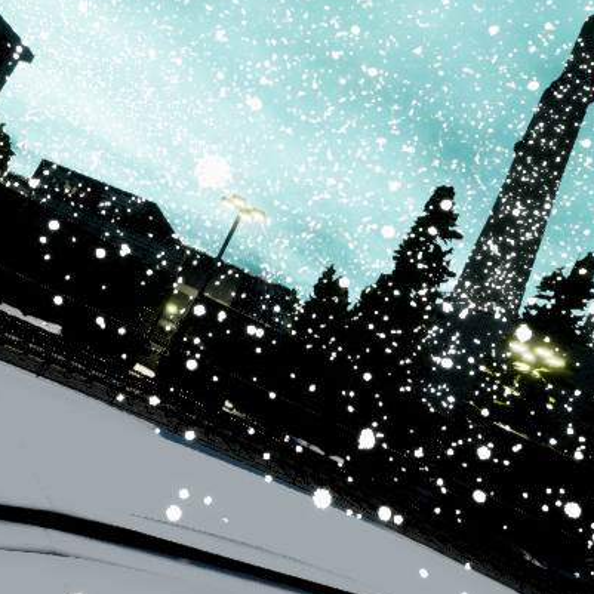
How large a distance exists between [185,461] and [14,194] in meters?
11.3

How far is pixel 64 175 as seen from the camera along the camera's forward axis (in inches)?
1393

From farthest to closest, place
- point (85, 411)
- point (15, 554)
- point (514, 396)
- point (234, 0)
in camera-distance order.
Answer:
1. point (514, 396)
2. point (85, 411)
3. point (234, 0)
4. point (15, 554)

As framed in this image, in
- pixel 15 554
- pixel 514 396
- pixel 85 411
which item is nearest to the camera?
pixel 15 554

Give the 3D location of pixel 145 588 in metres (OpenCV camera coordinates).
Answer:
(-1.64, 3.14, 4.97)

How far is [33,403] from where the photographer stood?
8527mm

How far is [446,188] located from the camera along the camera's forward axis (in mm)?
33499

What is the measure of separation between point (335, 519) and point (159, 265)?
21.3m

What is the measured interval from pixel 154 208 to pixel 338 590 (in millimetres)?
30661

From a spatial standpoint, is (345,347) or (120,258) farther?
(345,347)

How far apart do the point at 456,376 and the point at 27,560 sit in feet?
107

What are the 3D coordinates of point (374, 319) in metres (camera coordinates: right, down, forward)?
(5.31, 1.60, 34.52)

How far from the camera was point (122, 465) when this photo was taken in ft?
25.1

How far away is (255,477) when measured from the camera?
1196cm

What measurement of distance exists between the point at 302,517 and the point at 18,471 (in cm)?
662

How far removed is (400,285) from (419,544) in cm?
1915

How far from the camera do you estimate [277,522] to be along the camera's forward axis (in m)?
9.03

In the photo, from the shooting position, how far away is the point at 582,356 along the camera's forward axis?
32421 mm

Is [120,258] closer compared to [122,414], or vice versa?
[122,414]

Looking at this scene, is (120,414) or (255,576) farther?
(120,414)

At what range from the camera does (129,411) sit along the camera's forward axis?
1295cm

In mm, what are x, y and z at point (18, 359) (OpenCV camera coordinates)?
(-7466, 1668, 12007)

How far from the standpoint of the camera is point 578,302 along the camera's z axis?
2729 centimetres
